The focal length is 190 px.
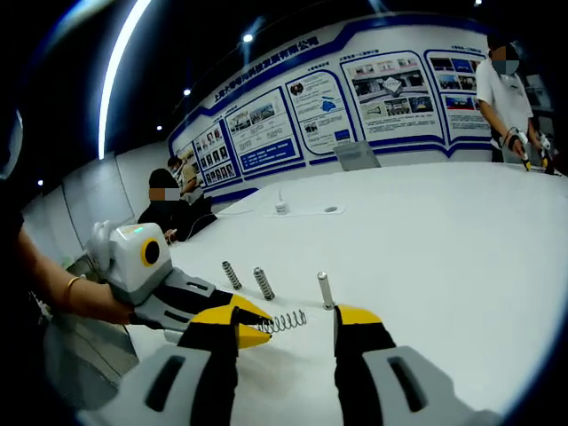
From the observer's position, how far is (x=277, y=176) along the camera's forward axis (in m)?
2.764

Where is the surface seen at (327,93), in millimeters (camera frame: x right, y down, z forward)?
(468, -1486, 1805)

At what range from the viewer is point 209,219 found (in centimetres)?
85.6

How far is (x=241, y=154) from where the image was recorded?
9.520 ft

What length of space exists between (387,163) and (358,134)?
47.2 centimetres

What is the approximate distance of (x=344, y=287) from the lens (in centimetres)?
25.4

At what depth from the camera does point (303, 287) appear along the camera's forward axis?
283 mm

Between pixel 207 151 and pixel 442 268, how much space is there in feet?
12.617

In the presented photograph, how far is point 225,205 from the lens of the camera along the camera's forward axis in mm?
3775

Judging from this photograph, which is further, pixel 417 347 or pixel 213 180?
pixel 213 180

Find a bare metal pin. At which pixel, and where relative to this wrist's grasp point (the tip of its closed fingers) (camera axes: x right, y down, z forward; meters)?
(327, 291), offset (0.045, 0.027, 0.090)

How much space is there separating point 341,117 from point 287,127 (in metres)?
0.739

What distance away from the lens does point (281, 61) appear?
1.810m

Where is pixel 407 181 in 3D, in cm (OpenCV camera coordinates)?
(46.5, -14.7, 60.3)

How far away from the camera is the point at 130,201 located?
129.40 inches

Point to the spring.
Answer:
(284, 320)

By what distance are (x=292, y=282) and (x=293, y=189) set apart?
0.745 meters

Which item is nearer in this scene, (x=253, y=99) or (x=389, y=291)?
(x=389, y=291)

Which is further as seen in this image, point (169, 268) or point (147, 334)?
point (147, 334)
